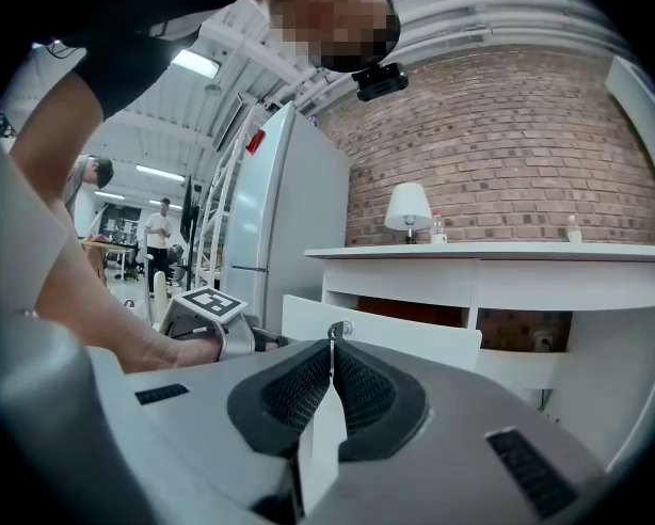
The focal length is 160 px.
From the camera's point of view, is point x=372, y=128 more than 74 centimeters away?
yes
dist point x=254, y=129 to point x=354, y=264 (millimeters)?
About 1467 millimeters apart.
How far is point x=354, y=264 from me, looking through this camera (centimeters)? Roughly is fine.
34 centimeters, roughly.
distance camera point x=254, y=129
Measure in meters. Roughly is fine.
Roughly 1.04 meters from the viewpoint.
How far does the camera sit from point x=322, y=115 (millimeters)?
About 1382 millimeters.
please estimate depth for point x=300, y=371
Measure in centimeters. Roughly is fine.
The camera is 7 centimeters from point x=300, y=371.
